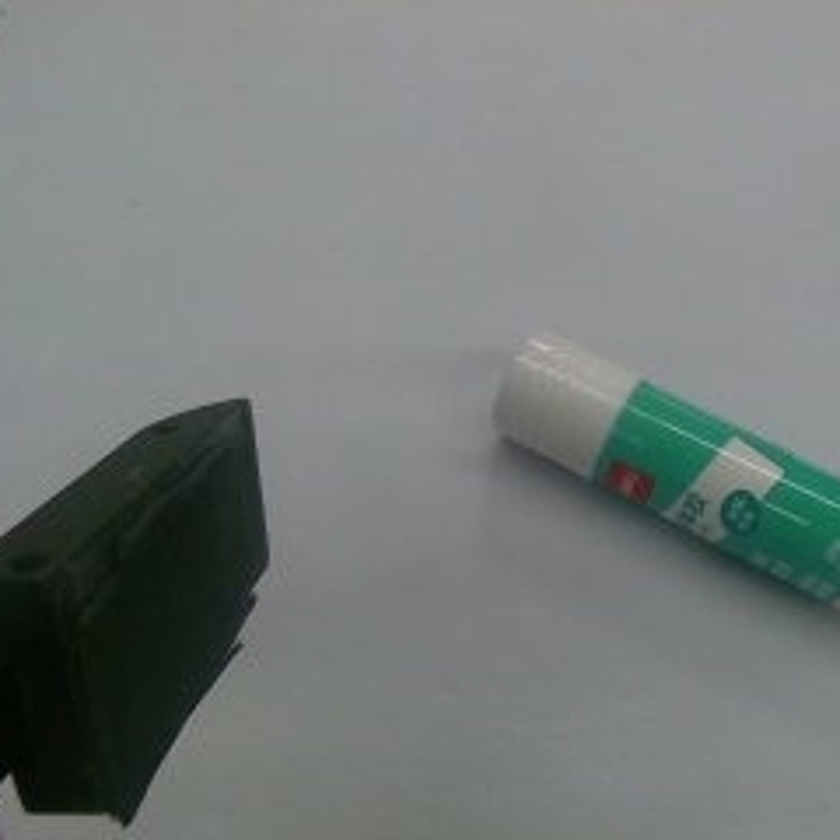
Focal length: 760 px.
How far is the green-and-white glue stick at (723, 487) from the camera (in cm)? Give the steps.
Real size: about 2.3 cm
Endpoints: (701, 532), (749, 435)
Size in pixels = sqrt((749 - 701)^2 + (532 - 435)^2) = 108 px
Distance from the camera = focal length * real size / size in pixels = 760 * 2.3 / 108 = 16.2 cm
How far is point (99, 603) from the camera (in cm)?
6.1
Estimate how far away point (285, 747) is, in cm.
13.9
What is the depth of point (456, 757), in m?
0.141
